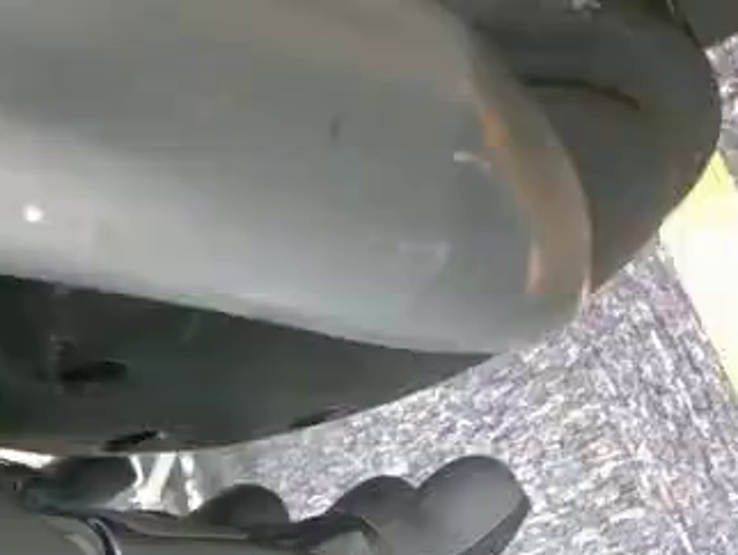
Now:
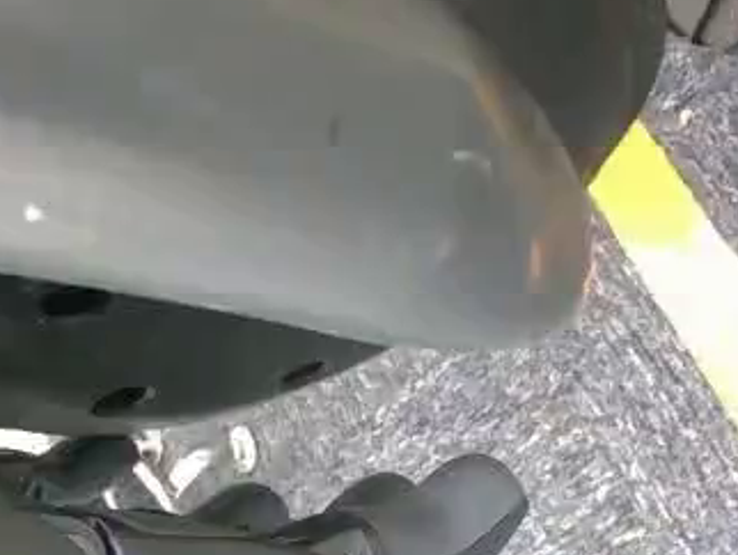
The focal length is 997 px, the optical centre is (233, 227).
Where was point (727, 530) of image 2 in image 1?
[726, 522]
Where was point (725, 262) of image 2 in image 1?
out of view
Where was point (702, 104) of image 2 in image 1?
out of view
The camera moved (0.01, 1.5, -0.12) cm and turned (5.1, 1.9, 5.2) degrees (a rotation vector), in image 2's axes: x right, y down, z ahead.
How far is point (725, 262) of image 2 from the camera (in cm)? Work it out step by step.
Same point in image 1: out of view, so can't triangulate
Estimated depth ≈ 40.8 cm
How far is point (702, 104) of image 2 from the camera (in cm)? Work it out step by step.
Same point in image 1: out of view, so can't triangulate
Estimated depth ≈ 41.4 cm
